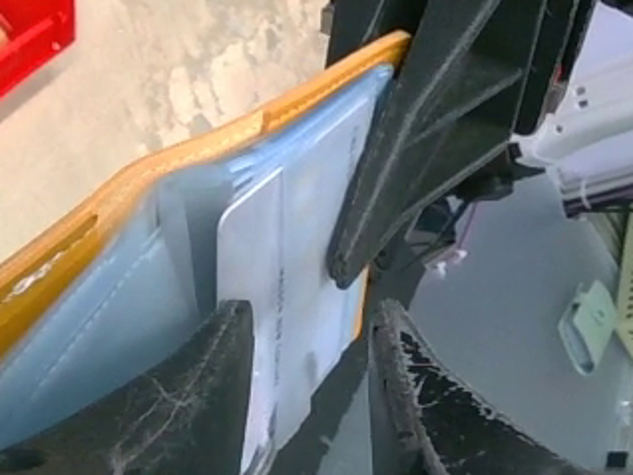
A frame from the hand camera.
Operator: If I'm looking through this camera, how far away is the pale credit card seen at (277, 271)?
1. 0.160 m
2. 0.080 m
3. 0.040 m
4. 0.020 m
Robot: 1.
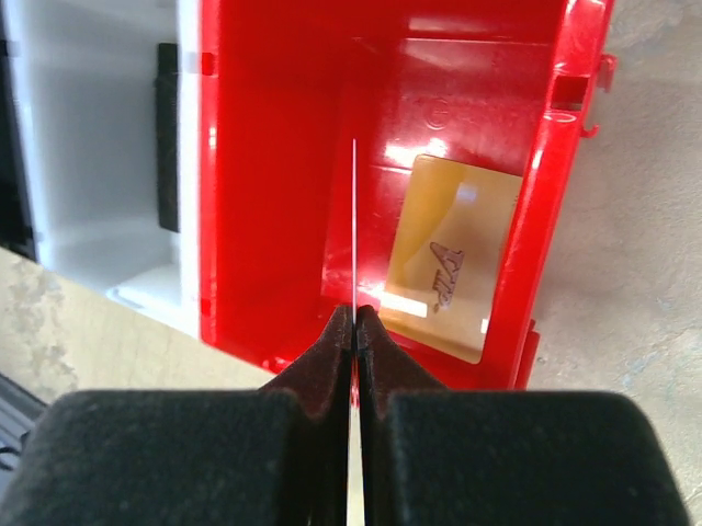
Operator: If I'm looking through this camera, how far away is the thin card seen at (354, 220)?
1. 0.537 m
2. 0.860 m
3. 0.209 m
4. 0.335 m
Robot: 3.
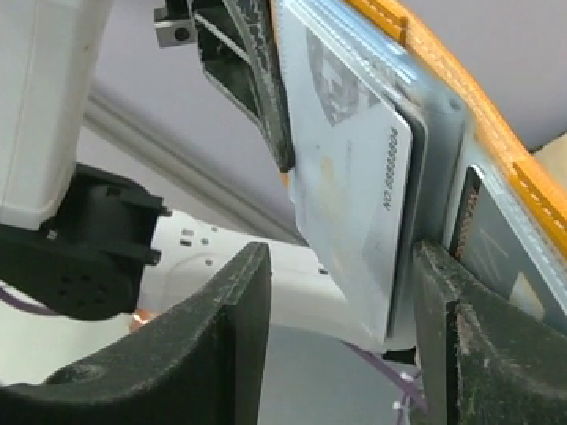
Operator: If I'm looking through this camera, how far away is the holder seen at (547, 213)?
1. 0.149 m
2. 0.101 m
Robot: 2.
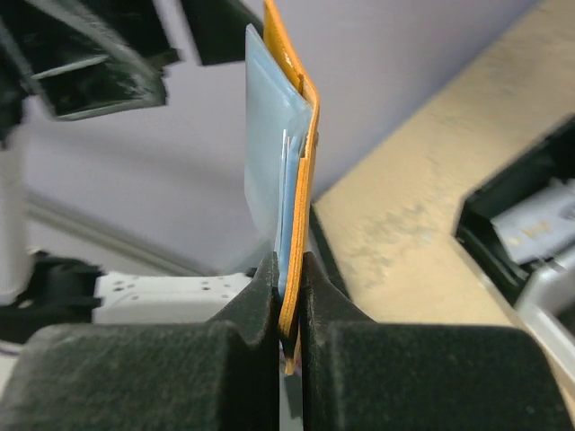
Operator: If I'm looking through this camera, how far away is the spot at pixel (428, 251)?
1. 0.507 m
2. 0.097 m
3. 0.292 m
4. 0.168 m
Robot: 1.
